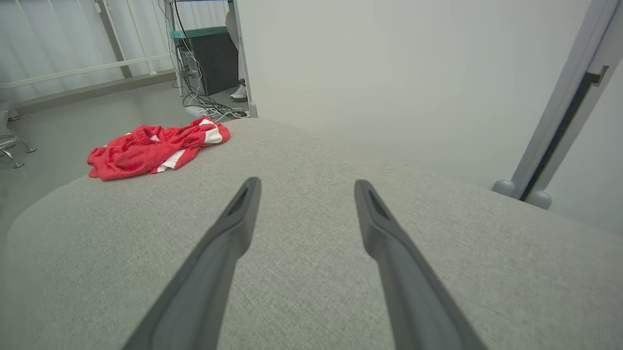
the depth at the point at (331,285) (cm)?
Approx. 20 cm.

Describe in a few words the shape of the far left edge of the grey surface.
Curved, rounded.

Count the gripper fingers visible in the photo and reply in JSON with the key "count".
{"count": 2}

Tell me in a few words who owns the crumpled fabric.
Can't tell from the photo.

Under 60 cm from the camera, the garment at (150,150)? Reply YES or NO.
YES.

